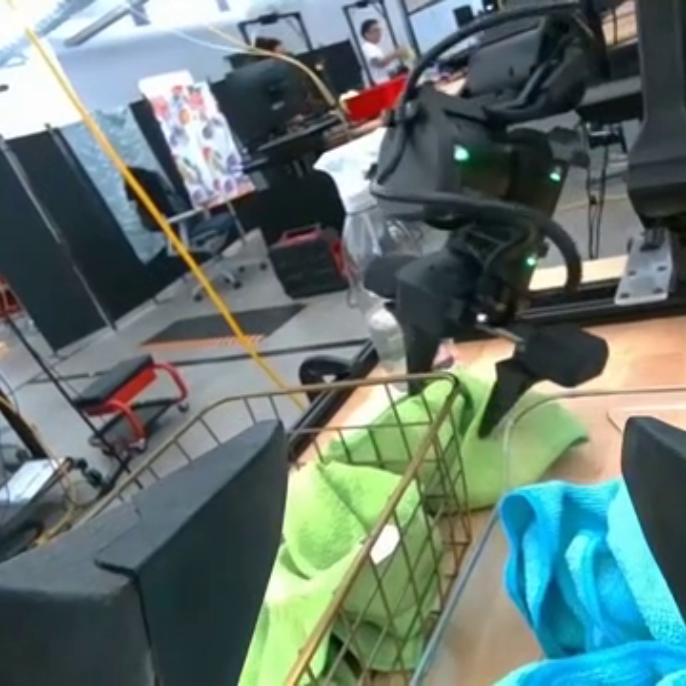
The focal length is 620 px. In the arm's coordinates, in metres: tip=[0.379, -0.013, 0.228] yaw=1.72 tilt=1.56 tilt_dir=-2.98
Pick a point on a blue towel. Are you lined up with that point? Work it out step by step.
Blue towel: pixel (589, 593)
Spot straight below the gripper: below the image
Gap right in the image ≈ 0.026 m
Gap up in the image ≈ 0.120 m
Image right, in the arm's axes = (cos(yaw), sin(yaw)) = (cos(1.72), sin(1.72)) = (-0.149, 0.989)
Image up, in the arm's axes = (-sin(yaw), cos(yaw)) = (-0.989, -0.149)
Move = gap right · image right + gap up · image up = 0.026 · (-0.149, 0.989) + 0.120 · (-0.989, -0.149) = (-0.123, 0.008) m
Goal = tip + move = (0.379, -0.013) + (-0.123, 0.008) = (0.256, -0.005) m
Distance to move = √((-0.123)² + 0.008²) = 0.123 m
Lined up (within 0.02 m)? 0.123 ≥ 0.02, so no
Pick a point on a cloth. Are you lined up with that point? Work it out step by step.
Cloth: pixel (382, 446)
Spot straight below the gripper: below the image
Gap right in the image ≈ -0.081 m
Gap up in the image ≈ 0.325 m
Image right, in the arm's axes = (cos(yaw), sin(yaw)) = (cos(1.72), sin(1.72)) = (-0.149, 0.989)
Image up, in the arm's axes = (-sin(yaw), cos(yaw)) = (-0.989, -0.149)
Move = gap right · image right + gap up · image up = -0.081 · (-0.149, 0.989) + 0.325 · (-0.989, -0.149) = (-0.309, -0.129) m
Goal = tip + move = (0.379, -0.013) + (-0.309, -0.129) = (0.070, -0.142) m
Distance to move = √((-0.309)² + (-0.129)²) = 0.335 m
Lined up (within 0.02 m)? 0.335 ≥ 0.02, so no
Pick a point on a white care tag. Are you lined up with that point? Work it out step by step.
White care tag: pixel (389, 536)
Spot straight below the gripper: below the image
Gap right in the image ≈ -0.065 m
Gap up in the image ≈ 0.182 m
Image right, in the arm's axes = (cos(yaw), sin(yaw)) = (cos(1.72), sin(1.72)) = (-0.149, 0.989)
Image up, in the arm's axes = (-sin(yaw), cos(yaw)) = (-0.989, -0.149)
Move = gap right · image right + gap up · image up = -0.065 · (-0.149, 0.989) + 0.182 · (-0.989, -0.149) = (-0.170, -0.091) m
Goal = tip + move = (0.379, -0.013) + (-0.170, -0.091) = (0.209, -0.104) m
Distance to move = √((-0.170)² + (-0.091)²) = 0.193 m
Lined up (within 0.02 m)? 0.193 ≥ 0.02, so no
